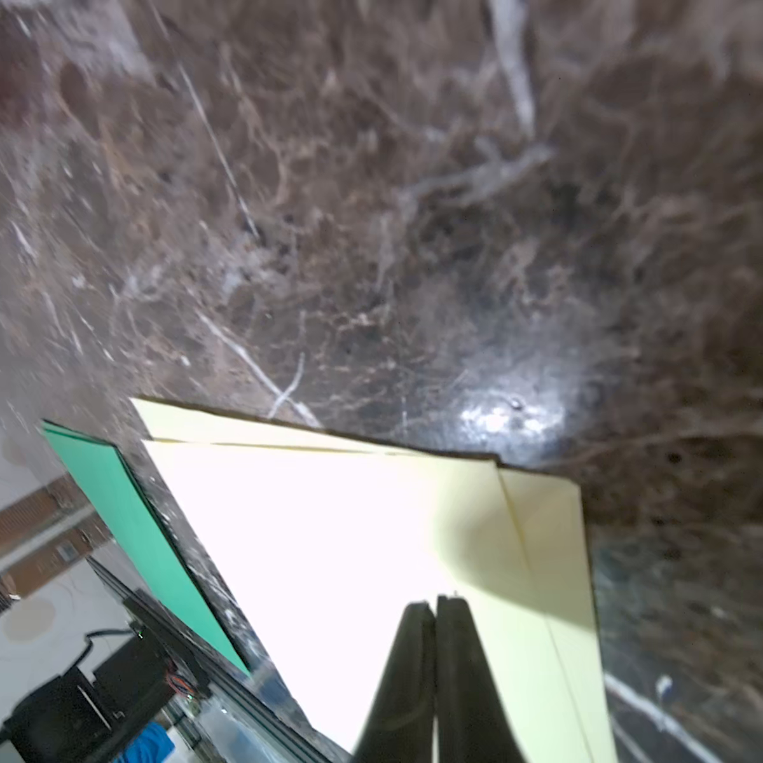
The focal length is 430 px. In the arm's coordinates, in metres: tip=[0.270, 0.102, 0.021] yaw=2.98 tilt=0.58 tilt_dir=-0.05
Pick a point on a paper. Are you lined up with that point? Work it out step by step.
Paper: at (546, 504)
Where the gripper would land: (465, 579)
Error right in the image ≈ 0.016 m
Error up in the image ≈ 0.033 m
Image right, in the arm's axes = (cos(yaw), sin(yaw)) = (cos(2.98), sin(2.98)) = (-0.987, 0.161)
Image up, in the arm's axes = (-sin(yaw), cos(yaw)) = (-0.161, -0.987)
Move = error right × image right + error up × image up = 0.016 × (-0.987, 0.161) + 0.033 × (-0.161, -0.987) = (-0.021, -0.030) m
New position = tip + move = (0.270, 0.102) + (-0.021, -0.030) = (0.249, 0.072) m
Length of the move = √((-0.021)² + (-0.030)²) = 0.037 m
Lined up (within 0.02 m)? 0.037 ≥ 0.02, so no
